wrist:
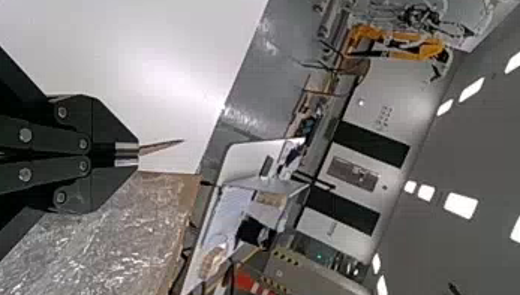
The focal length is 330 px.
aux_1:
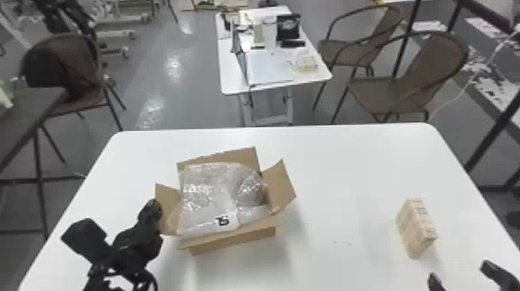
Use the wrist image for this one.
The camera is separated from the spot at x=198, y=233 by one hundred ten centimetres.
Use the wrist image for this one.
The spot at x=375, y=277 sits eight hundred fifty-eight centimetres from the camera.
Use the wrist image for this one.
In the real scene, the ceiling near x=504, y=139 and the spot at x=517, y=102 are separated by fifty-nine centimetres, point to point.
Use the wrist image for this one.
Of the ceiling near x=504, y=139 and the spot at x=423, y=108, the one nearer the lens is the ceiling near x=504, y=139.
